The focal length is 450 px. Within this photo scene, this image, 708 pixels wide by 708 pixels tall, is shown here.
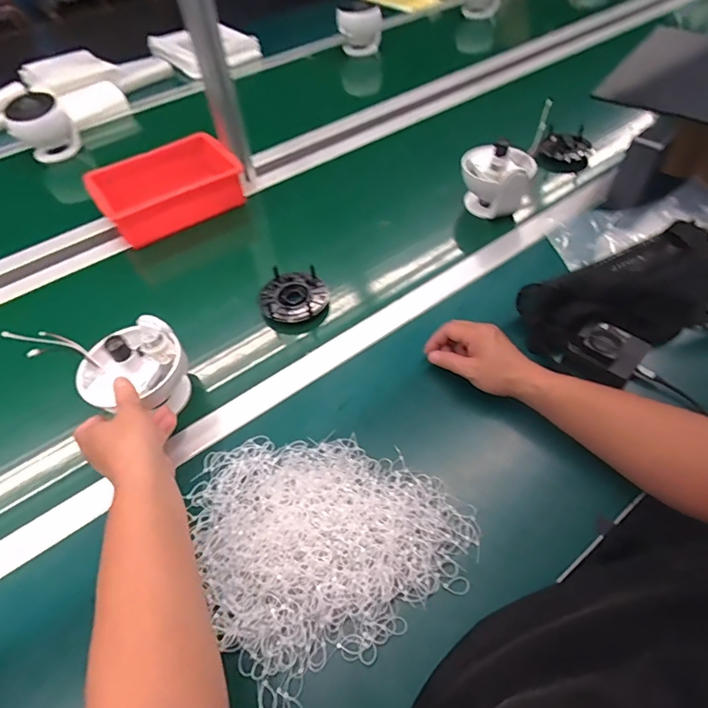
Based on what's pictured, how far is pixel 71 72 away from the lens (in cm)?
110.4

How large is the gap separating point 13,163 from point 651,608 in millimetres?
1301

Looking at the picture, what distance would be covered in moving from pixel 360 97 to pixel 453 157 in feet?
1.671

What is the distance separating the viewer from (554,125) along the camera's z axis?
0.858 metres

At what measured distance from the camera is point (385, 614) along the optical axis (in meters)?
0.423

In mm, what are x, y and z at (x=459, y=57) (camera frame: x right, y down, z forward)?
(343, -965, 1470)

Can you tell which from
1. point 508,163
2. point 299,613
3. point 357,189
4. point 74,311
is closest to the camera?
point 299,613

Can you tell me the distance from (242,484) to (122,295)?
1.883 feet

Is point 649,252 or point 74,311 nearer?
point 649,252

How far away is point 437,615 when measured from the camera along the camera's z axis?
1.397 ft

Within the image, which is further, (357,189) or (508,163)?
(357,189)

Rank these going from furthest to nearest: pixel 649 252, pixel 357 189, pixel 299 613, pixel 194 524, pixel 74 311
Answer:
pixel 357 189 → pixel 74 311 → pixel 649 252 → pixel 194 524 → pixel 299 613

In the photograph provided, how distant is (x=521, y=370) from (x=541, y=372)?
0.88 inches

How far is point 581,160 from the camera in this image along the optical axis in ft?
2.893

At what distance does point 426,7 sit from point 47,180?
1.219 m

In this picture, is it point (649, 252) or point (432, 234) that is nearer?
point (649, 252)

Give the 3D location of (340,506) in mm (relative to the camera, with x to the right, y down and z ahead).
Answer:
(-14, 157, 467)

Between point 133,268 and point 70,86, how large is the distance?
572 millimetres

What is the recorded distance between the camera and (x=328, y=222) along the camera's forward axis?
1167mm

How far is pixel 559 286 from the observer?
58.4cm

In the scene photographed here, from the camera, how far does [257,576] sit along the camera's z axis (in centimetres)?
43.3

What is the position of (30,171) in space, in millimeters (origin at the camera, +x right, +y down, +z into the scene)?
(-722, -407, 1007)

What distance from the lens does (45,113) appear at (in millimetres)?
947
